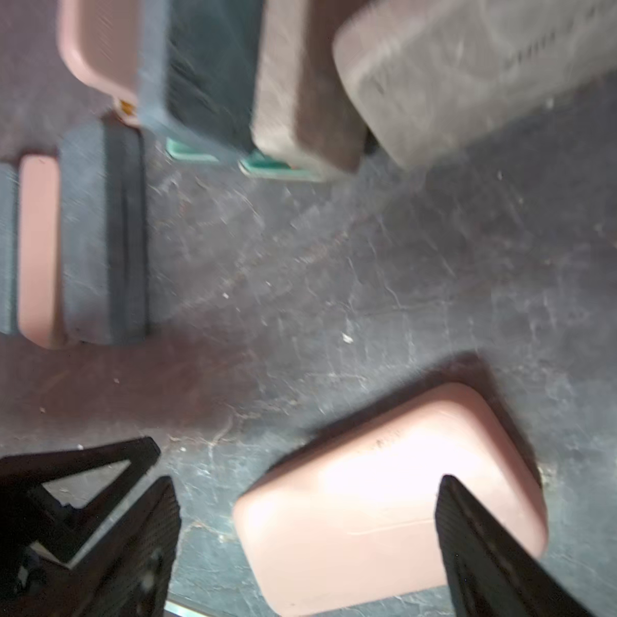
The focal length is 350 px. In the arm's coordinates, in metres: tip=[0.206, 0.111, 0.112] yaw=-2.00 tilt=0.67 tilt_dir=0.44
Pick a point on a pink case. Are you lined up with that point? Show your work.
Pink case: at (335, 528)
Where the gripper would land if it went straight down: (401, 402)
Offset right in the picture ≈ -0.030 m
Offset up in the picture ≈ -0.064 m
Picture right, in the arm's axes = (cos(yaw), sin(yaw)) = (cos(-2.00), sin(-2.00)) = (-0.416, -0.909)
Picture up, in the arm's axes = (-sin(yaw), cos(yaw)) = (0.909, -0.416)
Move = offset right × picture right + offset up × picture up = -0.030 × (-0.416, -0.909) + (-0.064) × (0.909, -0.416) = (-0.046, 0.054) m
New position = tip + move = (0.206, 0.111) + (-0.046, 0.054) = (0.160, 0.165) m
Distance to move = √((-0.046)² + 0.054²) = 0.071 m
Lined up (within 0.02 m)? 0.071 ≥ 0.02, so no
